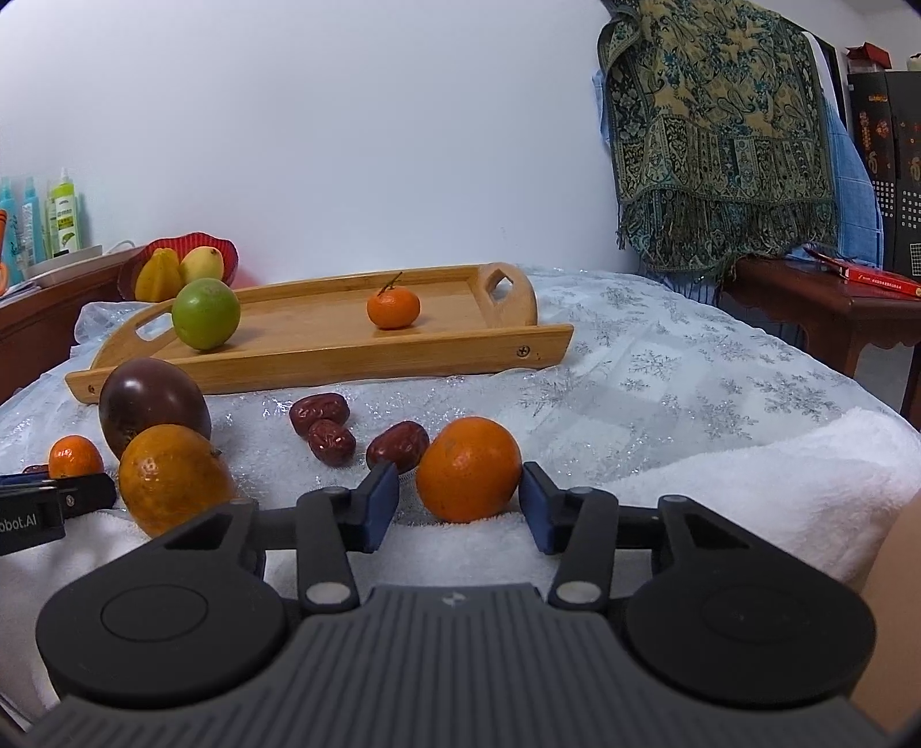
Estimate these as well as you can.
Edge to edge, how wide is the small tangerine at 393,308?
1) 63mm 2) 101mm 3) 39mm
3)
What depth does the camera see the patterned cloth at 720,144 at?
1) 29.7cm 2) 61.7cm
2)
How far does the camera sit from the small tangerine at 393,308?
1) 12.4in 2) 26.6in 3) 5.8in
1)
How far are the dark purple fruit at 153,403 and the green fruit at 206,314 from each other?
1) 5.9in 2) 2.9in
1)
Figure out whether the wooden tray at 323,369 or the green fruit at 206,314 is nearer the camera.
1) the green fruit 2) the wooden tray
2)
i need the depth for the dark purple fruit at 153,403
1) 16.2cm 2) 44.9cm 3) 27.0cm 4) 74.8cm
1)
